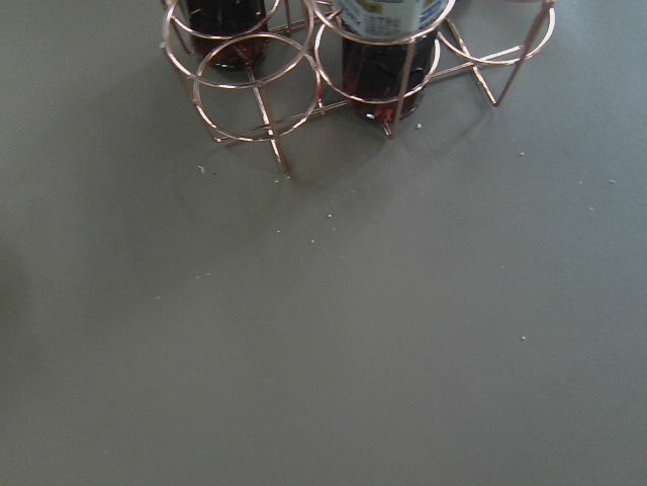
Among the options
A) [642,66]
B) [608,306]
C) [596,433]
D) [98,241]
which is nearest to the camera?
[596,433]

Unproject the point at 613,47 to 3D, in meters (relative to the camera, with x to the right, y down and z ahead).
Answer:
(0.242, -0.166, 0.392)

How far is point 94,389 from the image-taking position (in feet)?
1.077

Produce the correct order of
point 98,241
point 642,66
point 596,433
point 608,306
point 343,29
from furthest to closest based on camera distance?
point 642,66 > point 98,241 > point 608,306 > point 596,433 > point 343,29

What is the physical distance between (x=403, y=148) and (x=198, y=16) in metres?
0.178

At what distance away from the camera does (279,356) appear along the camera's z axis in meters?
0.330

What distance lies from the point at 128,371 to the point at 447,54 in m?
0.353

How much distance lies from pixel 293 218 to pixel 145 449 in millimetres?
190

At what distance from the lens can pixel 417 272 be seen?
0.343 m

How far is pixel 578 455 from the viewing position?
30.5 centimetres

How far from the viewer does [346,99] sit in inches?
14.52

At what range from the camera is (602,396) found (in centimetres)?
31.5

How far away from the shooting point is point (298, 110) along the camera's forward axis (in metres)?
0.383

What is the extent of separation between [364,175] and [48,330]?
261mm

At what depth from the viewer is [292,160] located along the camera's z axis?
1.220ft

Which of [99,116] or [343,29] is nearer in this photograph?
[343,29]

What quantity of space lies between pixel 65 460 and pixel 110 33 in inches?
13.55

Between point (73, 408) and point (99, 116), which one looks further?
point (99, 116)

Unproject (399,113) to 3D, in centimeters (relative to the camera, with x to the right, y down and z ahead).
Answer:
(5.3, -9.3, 33.1)

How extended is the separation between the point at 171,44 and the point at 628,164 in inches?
15.18

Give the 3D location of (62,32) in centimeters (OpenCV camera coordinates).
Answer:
(-23.1, -18.8, 41.3)

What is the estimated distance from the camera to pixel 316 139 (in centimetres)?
37.7

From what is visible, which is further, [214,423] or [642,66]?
[642,66]
